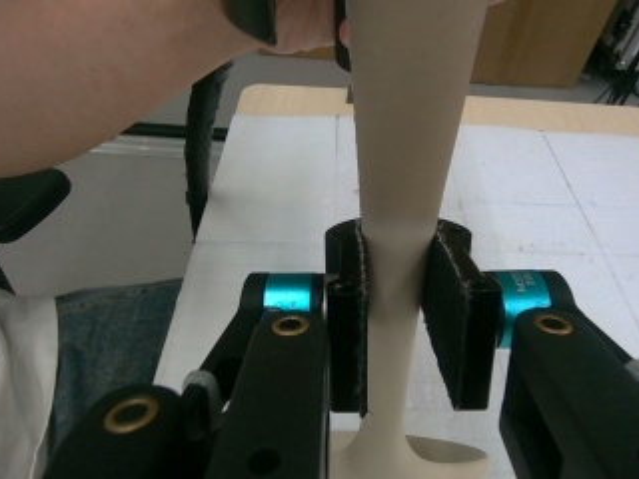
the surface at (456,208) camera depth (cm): 42.5
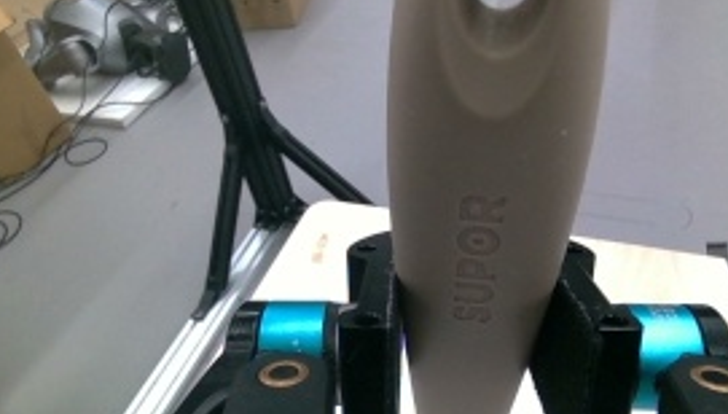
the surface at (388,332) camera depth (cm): 8.0
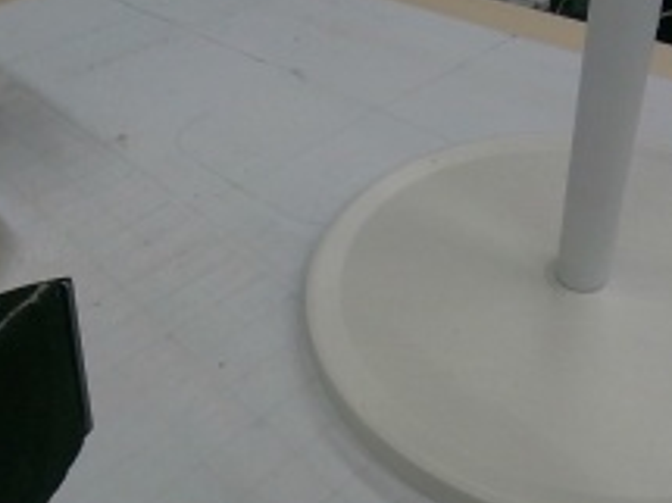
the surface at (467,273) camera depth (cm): 26.1
